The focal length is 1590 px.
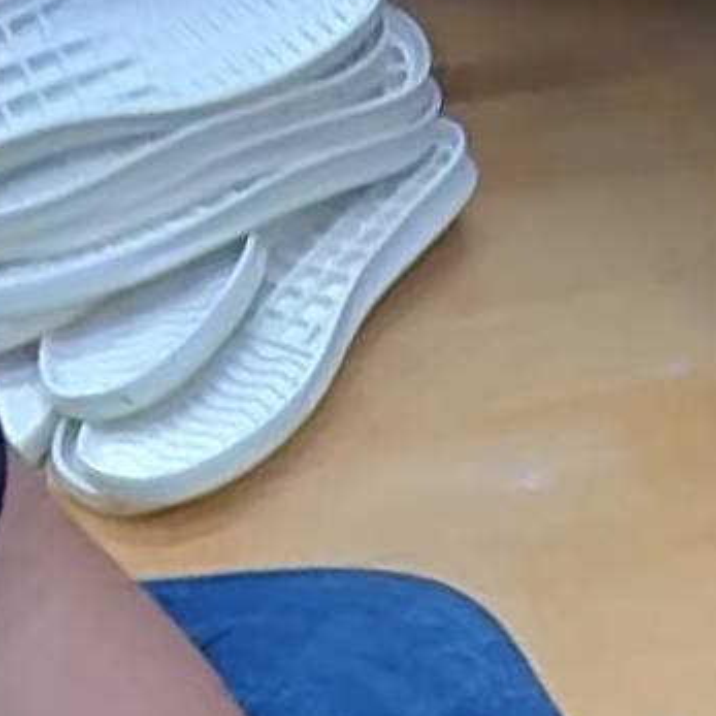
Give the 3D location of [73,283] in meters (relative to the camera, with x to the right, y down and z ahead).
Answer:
(-0.137, -0.035, 0.788)

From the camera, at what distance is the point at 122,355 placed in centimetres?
78.7

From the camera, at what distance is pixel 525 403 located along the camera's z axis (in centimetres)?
81.2

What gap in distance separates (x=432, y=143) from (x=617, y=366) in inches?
6.14

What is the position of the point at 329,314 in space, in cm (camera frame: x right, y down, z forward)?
(-1.4, -2.2, 81.3)

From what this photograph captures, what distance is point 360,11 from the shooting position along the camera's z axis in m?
0.82

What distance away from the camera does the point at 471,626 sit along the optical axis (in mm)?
425

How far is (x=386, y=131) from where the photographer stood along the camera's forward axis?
847 mm

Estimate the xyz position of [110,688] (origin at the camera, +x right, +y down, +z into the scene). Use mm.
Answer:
(-51, 69, 331)

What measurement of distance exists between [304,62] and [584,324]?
0.20 meters

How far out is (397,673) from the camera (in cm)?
40.2

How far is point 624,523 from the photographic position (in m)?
0.75

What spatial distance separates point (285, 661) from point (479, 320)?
0.48 m

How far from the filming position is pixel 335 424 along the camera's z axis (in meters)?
0.82

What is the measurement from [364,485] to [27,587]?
0.46 meters

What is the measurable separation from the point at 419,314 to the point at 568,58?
332 mm

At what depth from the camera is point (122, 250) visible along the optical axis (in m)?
0.79
